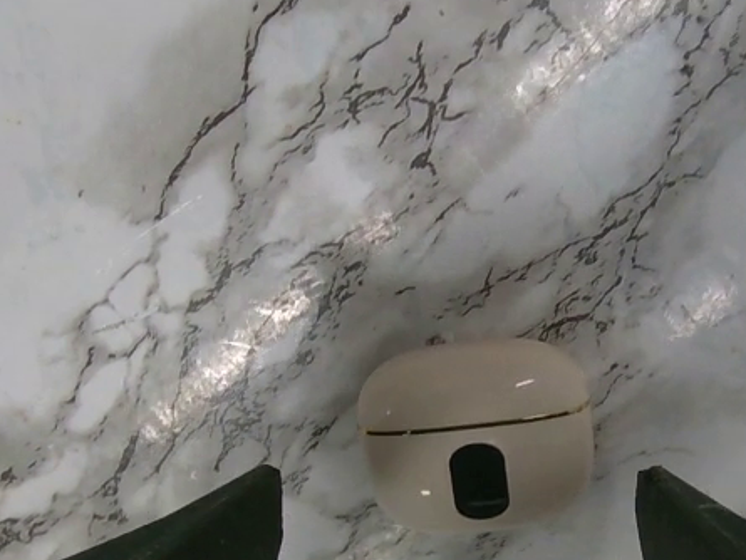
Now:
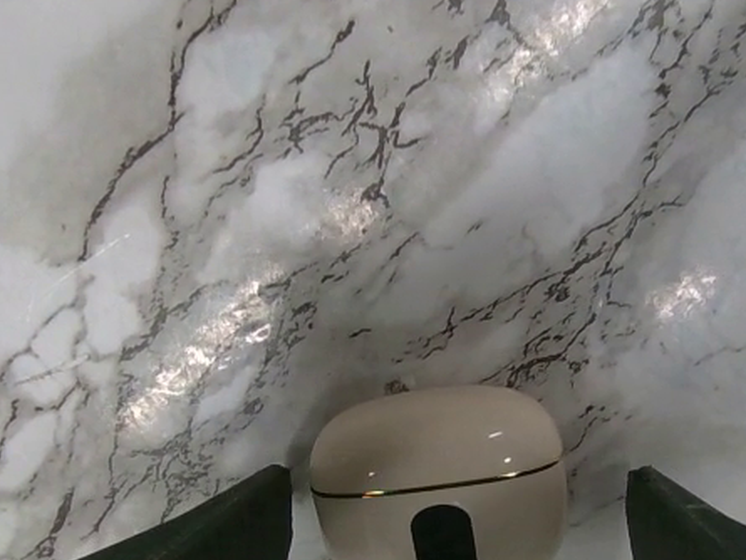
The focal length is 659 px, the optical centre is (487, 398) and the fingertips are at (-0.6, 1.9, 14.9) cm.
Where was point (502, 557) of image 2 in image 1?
[531, 495]
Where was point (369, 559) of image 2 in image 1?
[410, 493]
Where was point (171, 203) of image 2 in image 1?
[240, 168]
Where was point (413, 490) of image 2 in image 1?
[452, 428]
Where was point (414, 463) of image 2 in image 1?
[453, 405]
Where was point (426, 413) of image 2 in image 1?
[464, 361]
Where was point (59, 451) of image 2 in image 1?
[128, 396]
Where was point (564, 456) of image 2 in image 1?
[590, 409]
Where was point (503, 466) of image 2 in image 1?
[535, 409]
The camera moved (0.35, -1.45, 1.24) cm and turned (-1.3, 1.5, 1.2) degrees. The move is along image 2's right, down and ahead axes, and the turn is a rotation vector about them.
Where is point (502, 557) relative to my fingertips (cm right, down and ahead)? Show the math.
Same point in image 1: (531, 495)
Lens distortion: small
Corrected for the turn = (531, 495) rotated by (1.3, -1.5, -1.2) degrees = (515, 479)
Shift in y = 479 - 557 = -78 px
Pixels from centre = 479 - 398 = 81 px
Depth = (focal length × move down - pixels from centre × move ahead) / shift = (659 × (-1.45) - 81 × 1.24) / (-78) = (-955.55 - 100.44) / (-78) = -1055.99 / (-78) = 13.5 cm
Right of the camera = (x - centre x) × depth / focal length = (502 - 487) × 13.5 / 659 = 0.3 cm
Down from the camera = (y - centre y) × depth / focal length = (557 - 398) × 13.5 / 659 = 3.3 cm
Offset = (right, down, depth) - fingertips = (0.3, 3.3, 13.5) - (-0.6, 1.9, 14.9) = (0.9, 1.4, -1.4) cm
If I closed now, would that point be between the fingertips? yes
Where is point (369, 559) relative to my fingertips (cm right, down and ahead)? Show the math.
Same point in image 1: (410, 493)
Lens distortion: small
Corrected for the turn = (410, 493) rotated by (1.3, -1.5, -1.2) degrees = (395, 480)
Shift in y = 480 - 559 = -79 px
Pixels from centre = 480 - 398 = 82 px
Depth = (focal length × move down - pixels from centre × move ahead) / shift = (659 × (-1.45) - 82 × 1.24) / (-79) = (-955.55 - 101.68) / (-79) = -1057.23 / (-79) = 13.4 cm
Right of the camera = (x - centre x) × depth / focal length = (369 - 487) × 13.4 / 659 = -2.4 cm
Down from the camera = (y - centre y) × depth / focal length = (559 - 398) × 13.4 / 659 = 3.3 cm
Offset = (right, down, depth) - fingertips = (-2.4, 3.3, 13.4) - (-0.6, 1.9, 14.9) = (-1.8, 1.4, -1.5) cm
If I closed now, would that point be between the fingertips? yes
